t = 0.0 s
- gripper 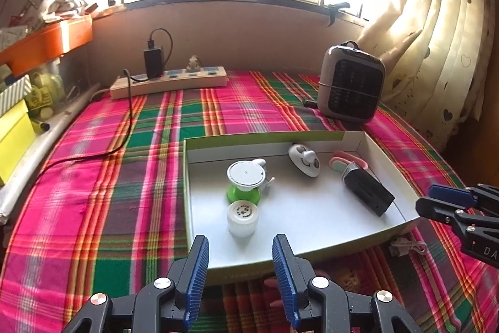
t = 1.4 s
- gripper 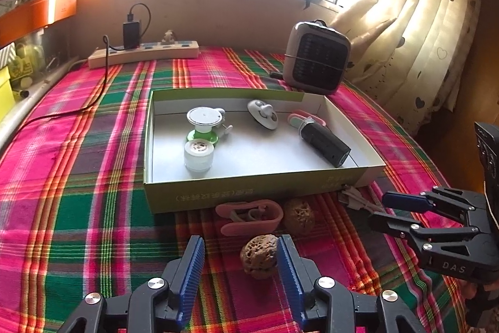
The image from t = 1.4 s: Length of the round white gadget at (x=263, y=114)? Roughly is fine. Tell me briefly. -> close to 2 inches
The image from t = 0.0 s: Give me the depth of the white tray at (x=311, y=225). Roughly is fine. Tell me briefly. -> Close to 8 inches.
